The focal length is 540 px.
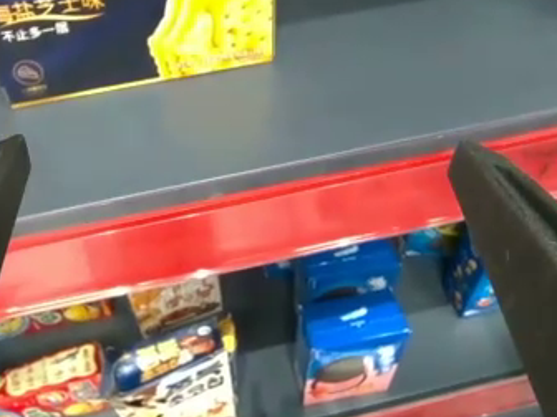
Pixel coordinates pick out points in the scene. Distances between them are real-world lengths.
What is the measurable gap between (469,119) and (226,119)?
5.07 inches

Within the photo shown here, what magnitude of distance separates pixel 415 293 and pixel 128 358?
415 mm

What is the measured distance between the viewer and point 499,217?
4.38 inches

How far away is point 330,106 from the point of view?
30.8cm

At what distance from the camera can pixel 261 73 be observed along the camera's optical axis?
0.32m

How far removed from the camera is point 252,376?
0.64 metres

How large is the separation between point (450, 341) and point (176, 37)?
0.56 m

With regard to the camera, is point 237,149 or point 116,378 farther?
point 116,378

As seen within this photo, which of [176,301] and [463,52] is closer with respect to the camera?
[463,52]

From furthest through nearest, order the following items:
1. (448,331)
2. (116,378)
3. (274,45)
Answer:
(448,331), (116,378), (274,45)

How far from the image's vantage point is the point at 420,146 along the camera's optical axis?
294 millimetres

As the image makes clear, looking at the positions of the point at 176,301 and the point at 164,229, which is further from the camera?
the point at 176,301

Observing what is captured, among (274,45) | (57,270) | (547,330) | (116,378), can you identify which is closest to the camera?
(547,330)

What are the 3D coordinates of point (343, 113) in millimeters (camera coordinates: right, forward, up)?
(35, 304, 52)

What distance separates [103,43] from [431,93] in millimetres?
183

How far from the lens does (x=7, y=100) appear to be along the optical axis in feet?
0.95

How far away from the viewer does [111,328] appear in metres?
0.59

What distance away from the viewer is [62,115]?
293 millimetres

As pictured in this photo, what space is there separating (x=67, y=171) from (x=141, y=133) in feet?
0.15

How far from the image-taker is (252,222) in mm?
268

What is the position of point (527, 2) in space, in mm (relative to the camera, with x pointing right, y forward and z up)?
(162, 382, 136)

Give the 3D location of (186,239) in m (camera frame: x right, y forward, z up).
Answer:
(-0.044, 0.261, -0.015)

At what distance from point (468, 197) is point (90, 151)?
206 mm
